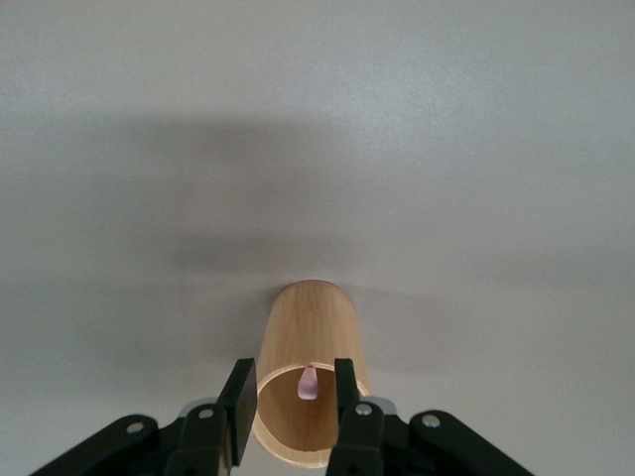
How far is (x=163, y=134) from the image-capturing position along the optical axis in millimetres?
310

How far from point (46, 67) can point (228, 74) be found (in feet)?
0.460

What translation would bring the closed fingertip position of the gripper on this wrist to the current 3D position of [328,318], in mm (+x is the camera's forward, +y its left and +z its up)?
(133, -18, -2)

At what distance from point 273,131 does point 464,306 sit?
0.776 feet

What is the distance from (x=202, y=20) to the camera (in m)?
0.284

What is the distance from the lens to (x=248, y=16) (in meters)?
0.284

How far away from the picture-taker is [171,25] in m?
0.285

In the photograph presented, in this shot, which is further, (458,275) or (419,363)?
(419,363)

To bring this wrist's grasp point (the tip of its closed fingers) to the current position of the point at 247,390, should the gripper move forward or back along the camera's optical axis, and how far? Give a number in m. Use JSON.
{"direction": "back", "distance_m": 0.020}

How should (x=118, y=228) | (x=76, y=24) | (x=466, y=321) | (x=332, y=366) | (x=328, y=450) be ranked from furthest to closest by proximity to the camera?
1. (x=466, y=321)
2. (x=118, y=228)
3. (x=76, y=24)
4. (x=328, y=450)
5. (x=332, y=366)

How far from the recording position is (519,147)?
31.6 cm

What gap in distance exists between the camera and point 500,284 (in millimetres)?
355

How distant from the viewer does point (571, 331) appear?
1.218ft

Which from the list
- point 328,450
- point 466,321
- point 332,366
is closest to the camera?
point 332,366

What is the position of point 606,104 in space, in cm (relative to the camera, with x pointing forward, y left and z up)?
(30.6, -23.0, 10.9)

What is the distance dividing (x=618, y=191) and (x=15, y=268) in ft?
1.767

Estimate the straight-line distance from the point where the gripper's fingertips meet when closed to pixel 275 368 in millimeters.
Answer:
82

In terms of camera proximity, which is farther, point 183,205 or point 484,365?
point 484,365

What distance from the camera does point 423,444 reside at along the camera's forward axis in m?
0.102

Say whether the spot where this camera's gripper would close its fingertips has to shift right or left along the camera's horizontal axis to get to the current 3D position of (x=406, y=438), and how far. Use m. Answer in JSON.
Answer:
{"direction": "right", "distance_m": 0.036}

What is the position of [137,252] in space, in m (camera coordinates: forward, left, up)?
(0.341, 0.163, -0.011)

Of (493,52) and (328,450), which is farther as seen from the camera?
(493,52)

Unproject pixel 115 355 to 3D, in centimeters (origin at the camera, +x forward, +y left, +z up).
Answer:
(37.5, 20.1, -11.4)

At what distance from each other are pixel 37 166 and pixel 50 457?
0.319 m

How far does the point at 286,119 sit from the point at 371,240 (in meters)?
0.125

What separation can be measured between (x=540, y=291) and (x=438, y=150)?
0.554 ft

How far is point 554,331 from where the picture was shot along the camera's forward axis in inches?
14.61
